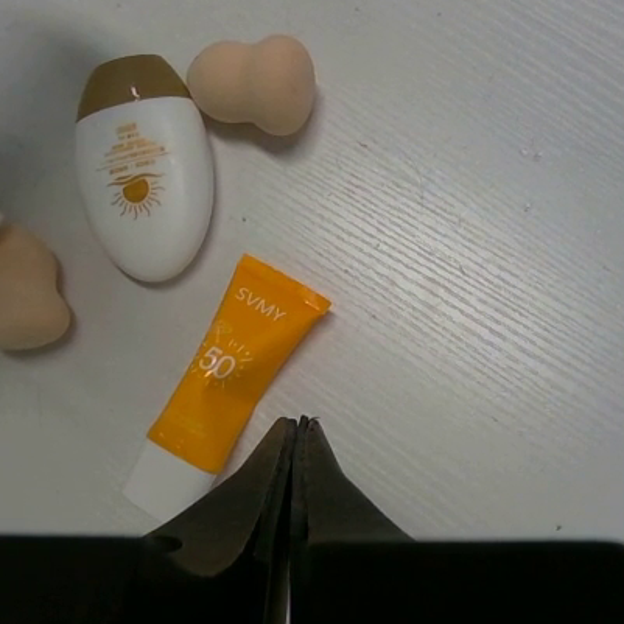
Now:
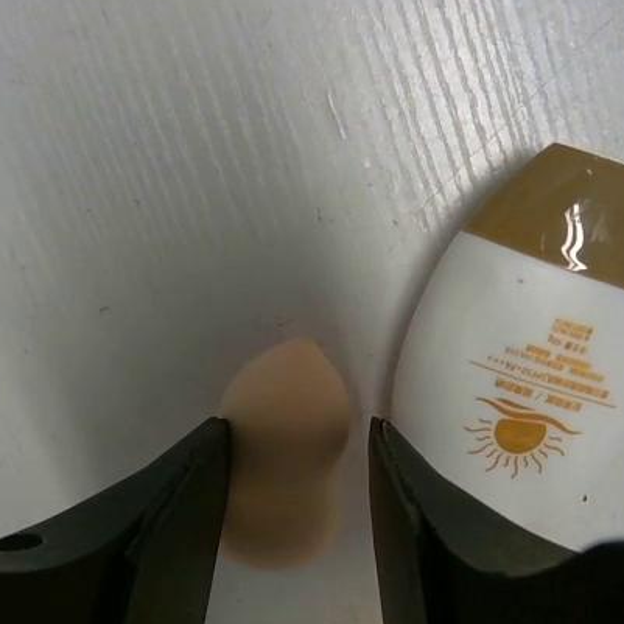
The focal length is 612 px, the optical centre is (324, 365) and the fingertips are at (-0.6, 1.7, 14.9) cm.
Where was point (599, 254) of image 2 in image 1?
[118, 94]
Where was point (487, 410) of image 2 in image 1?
[114, 187]
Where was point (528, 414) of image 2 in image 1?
[133, 178]
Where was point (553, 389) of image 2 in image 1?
[135, 159]
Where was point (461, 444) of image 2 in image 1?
[115, 213]
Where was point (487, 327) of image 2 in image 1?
[92, 153]
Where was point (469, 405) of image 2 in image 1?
[106, 191]
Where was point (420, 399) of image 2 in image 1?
[88, 206]
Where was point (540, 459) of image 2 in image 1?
[155, 197]
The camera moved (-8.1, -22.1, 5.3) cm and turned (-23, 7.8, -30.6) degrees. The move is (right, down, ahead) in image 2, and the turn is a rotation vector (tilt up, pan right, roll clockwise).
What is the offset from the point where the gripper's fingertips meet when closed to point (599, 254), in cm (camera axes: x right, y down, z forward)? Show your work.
In image 1: (118, 94)
Lens distortion: small
Without the rotation = (118, 94) rotated by (23, -7.8, 30.6) degrees = (253, -446)
Disparity in y = -446 - 254 = -700 px
Pixels from centre = -446 - 365 = -811 px
Depth = (focal length * move down - pixels from centre * move ahead) / disparity = (612 * (-22.1) - (-811) * 5.3) / (-700) = (-13525.2 - (-4298.3)) / (-700) = -9226.9 / (-700) = 13.2 cm
Right of the camera = (x - centre x) * depth / focal length = (599 - 324) * 13.2 / 612 = 5.9 cm
Down from the camera = (y - centre y) * depth / focal length = (254 - 365) * 13.2 / 612 = -2.4 cm
From the fingertips = (right, down, depth) - fingertips = (5.9, -2.4, 13.2) - (-0.6, 1.7, 14.9) = (6.5, -4.1, -1.7) cm
Between the fingers? no
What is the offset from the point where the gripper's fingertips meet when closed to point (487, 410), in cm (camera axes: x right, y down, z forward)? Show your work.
In image 1: (114, 187)
Lens distortion: small
Without the rotation = (114, 187) rotated by (23, -7.8, 30.6) degrees = (187, -295)
Disparity in y = -295 - 410 = -705 px
Pixels from centre = -295 - 365 = -660 px
Depth = (focal length * move down - pixels from centre * move ahead) / disparity = (612 * (-22.1) - (-660) * 5.3) / (-705) = (-13525.2 - (-3498)) / (-705) = -10027.2 / (-705) = 14.2 cm
Right of the camera = (x - centre x) * depth / focal length = (487 - 324) * 14.2 / 612 = 3.8 cm
Down from the camera = (y - centre y) * depth / focal length = (410 - 365) * 14.2 / 612 = 1.0 cm
From the fingertips = (right, down, depth) - fingertips = (3.8, 1.0, 14.2) - (-0.6, 1.7, 14.9) = (4.4, -0.7, -0.7) cm
Between the fingers? maybe
